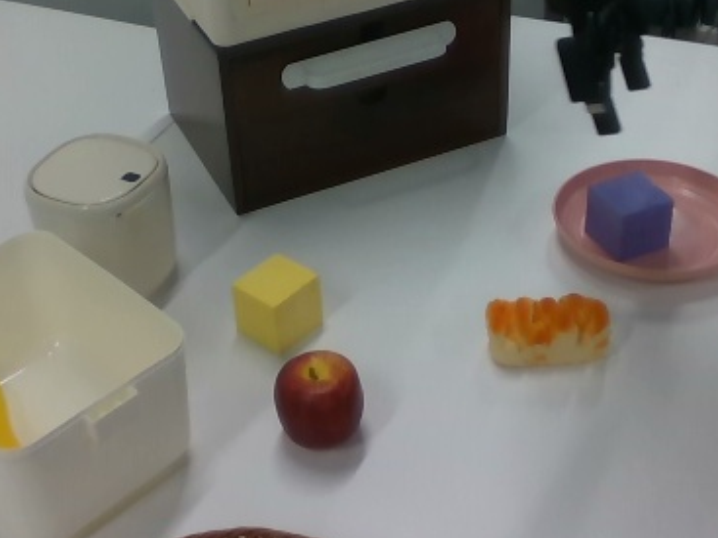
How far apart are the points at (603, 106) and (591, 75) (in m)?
0.041
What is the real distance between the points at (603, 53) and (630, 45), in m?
0.076
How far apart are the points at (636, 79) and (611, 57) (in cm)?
9.5
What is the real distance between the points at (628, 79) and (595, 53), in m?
0.095
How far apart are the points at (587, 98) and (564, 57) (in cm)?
4.1
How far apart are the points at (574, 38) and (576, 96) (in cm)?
5.2
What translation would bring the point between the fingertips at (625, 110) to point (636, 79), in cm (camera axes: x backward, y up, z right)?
-2.7, 3.0, 1.9
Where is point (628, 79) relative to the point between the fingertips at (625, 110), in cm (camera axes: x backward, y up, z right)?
-3.1, 3.1, 1.3
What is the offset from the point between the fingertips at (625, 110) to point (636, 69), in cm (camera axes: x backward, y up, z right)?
-2.2, 3.9, 1.7
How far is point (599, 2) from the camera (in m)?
1.032
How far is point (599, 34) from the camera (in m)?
1.049
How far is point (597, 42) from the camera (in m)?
1.046
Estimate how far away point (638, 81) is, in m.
1.131
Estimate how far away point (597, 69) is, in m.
1.050
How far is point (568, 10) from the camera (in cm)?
104.4
